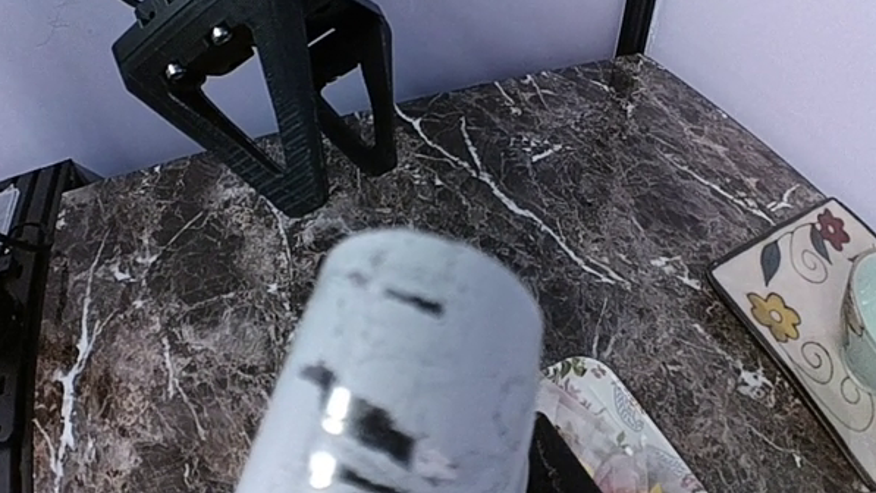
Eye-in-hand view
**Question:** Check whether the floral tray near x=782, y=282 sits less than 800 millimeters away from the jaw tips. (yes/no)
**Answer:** yes

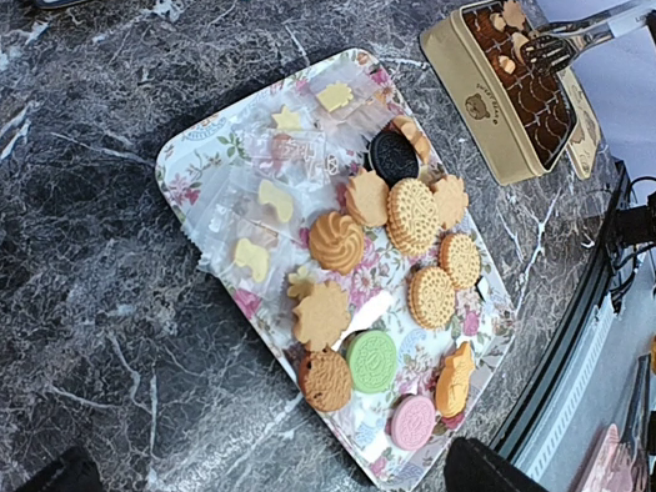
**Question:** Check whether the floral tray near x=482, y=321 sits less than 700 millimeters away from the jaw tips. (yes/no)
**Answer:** yes

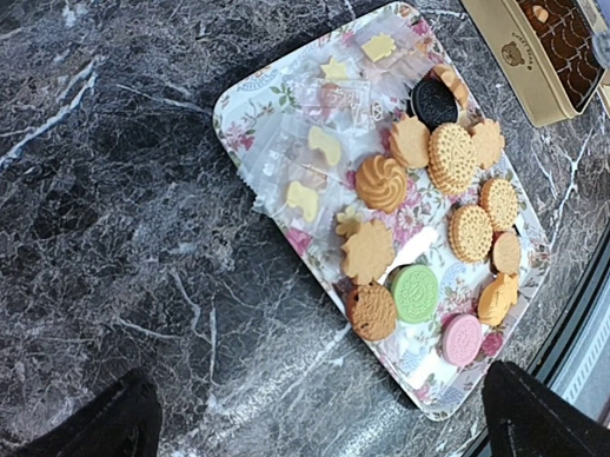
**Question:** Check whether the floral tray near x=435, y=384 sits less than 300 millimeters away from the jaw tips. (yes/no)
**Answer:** yes

